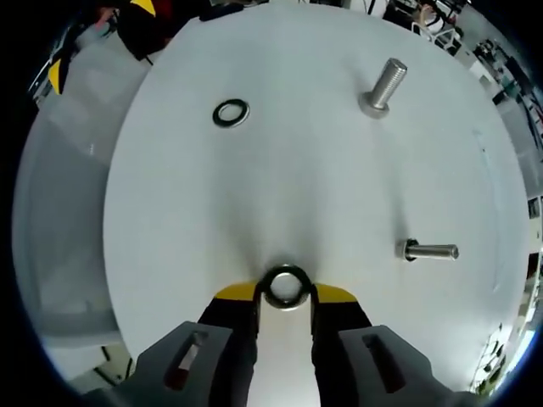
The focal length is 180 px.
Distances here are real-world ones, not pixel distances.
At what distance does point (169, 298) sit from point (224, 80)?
228 mm

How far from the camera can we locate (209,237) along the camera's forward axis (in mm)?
128

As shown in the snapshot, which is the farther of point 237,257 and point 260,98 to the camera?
point 260,98

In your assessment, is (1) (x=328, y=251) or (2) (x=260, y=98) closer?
(1) (x=328, y=251)

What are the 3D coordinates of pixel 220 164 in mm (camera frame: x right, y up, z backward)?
(-47, 35, -139)

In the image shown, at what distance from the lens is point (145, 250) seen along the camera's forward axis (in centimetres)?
12.7

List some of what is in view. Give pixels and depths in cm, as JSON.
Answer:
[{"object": "table", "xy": [170, 213], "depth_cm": 13.2}, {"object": "washer", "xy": [287, 270], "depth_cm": 12.3}, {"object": "large bolt", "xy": [382, 86], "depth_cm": 11.3}, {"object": "small bolt", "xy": [428, 250], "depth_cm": 9.1}]

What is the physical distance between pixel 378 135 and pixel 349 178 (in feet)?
0.199

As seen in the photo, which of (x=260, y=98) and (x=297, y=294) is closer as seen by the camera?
(x=297, y=294)

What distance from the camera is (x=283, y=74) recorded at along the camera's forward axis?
0.522 ft

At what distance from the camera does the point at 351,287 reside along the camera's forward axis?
120 mm

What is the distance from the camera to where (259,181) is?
0.446ft

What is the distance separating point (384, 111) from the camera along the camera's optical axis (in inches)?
5.34

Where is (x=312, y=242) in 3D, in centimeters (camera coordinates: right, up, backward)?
(2.5, -2.5, -12.7)

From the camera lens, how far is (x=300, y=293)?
4.67 inches

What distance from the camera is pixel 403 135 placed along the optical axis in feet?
0.472

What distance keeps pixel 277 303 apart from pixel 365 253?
3.01 inches
